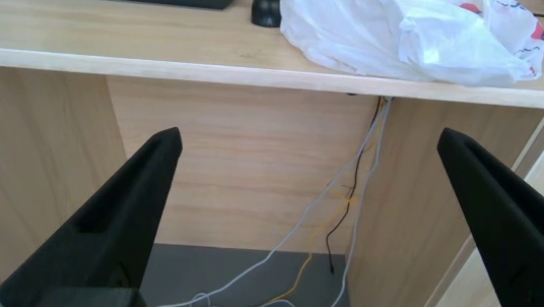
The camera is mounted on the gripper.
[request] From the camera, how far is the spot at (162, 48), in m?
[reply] 0.383 m
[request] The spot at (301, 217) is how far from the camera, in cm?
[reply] 112.2 cm
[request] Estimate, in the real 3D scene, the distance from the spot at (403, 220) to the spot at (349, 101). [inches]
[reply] 12.9 in
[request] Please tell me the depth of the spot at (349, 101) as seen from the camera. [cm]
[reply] 86.0 cm
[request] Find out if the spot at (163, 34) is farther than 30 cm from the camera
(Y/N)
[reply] Y
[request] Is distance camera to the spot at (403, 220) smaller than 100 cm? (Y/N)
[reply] Y
